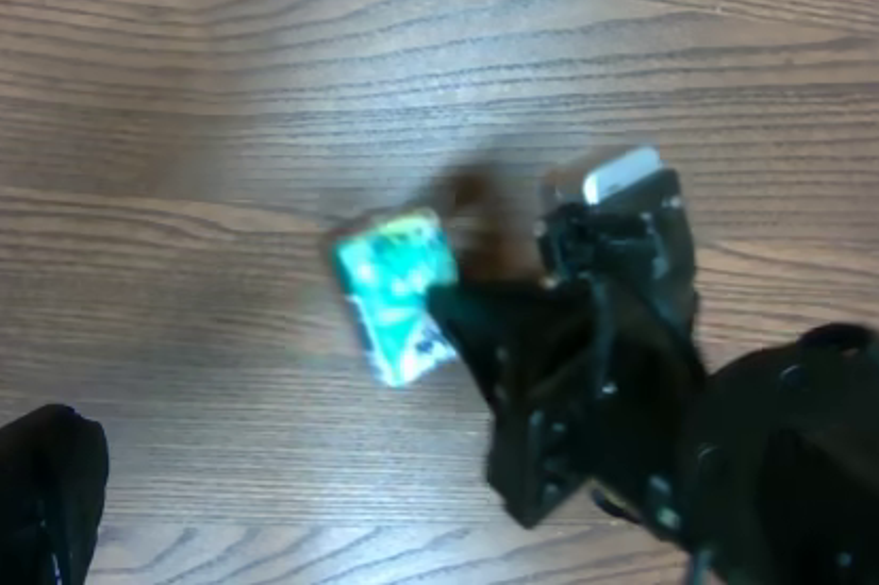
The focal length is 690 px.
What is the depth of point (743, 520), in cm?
14.7
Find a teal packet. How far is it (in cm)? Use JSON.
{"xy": [390, 256], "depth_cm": 31.4}
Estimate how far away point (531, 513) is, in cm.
25.0
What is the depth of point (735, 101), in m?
0.37
